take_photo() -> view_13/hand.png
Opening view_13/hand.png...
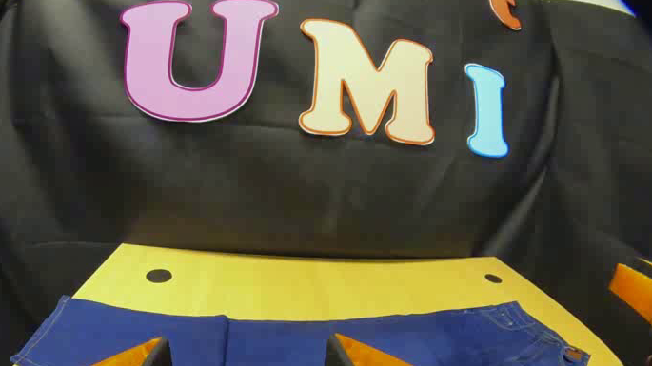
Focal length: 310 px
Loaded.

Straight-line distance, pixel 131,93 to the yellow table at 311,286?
0.555 metres
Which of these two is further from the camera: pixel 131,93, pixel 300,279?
pixel 300,279
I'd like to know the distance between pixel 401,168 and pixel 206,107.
0.434 metres
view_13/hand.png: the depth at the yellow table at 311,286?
0.564 metres
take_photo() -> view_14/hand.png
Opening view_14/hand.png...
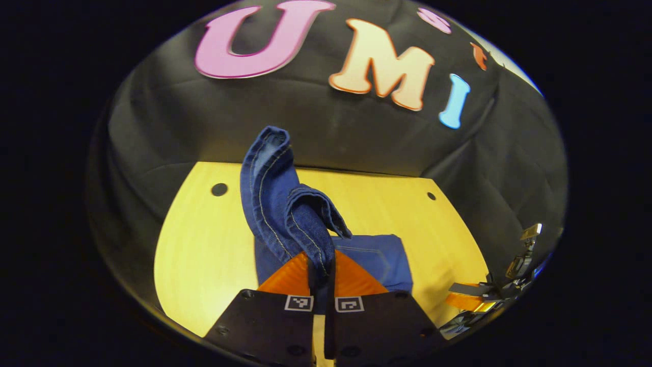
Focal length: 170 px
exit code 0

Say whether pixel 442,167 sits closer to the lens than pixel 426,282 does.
nope
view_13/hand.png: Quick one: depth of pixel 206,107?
0.520 metres
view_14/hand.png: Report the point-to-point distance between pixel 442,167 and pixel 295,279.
0.846 metres
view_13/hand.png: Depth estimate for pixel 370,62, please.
0.596 metres
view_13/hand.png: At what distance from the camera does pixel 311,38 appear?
0.551 metres
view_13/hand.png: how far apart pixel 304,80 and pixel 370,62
0.155 metres
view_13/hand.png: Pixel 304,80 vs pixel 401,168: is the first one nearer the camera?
yep
